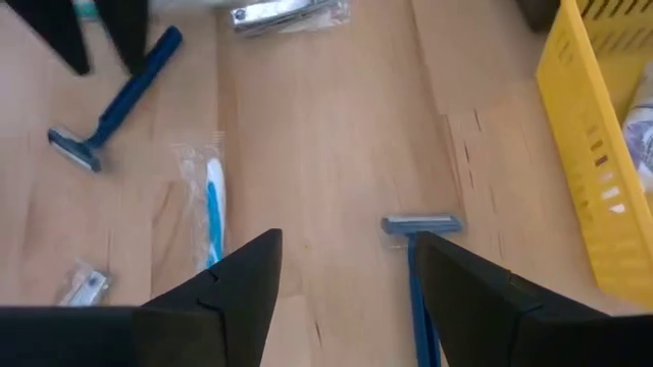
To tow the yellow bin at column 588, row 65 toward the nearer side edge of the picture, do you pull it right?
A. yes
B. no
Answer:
A
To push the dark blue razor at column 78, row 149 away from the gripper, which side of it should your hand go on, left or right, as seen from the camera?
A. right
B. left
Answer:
A
